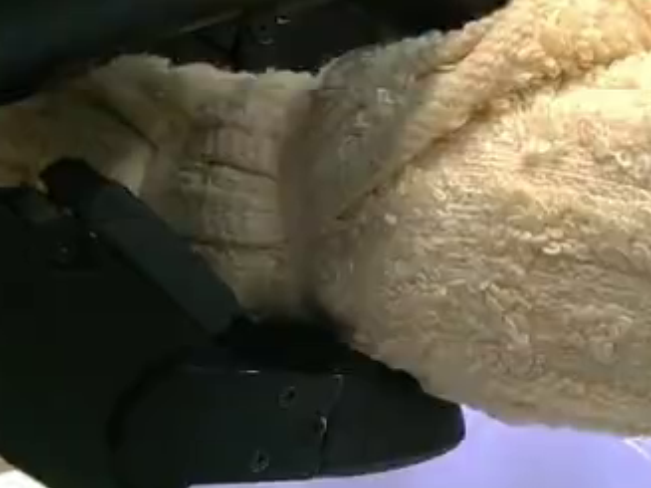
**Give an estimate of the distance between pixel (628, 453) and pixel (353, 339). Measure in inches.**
Roughly 7.2 in.

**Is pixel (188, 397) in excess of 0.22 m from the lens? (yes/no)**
no

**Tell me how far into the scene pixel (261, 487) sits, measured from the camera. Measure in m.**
The depth is 0.259 m.

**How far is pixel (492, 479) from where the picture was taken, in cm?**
About 25.5 cm from the camera.

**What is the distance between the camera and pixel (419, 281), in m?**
0.100 m from the camera.

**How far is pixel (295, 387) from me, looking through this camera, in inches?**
Maybe 4.1 in.

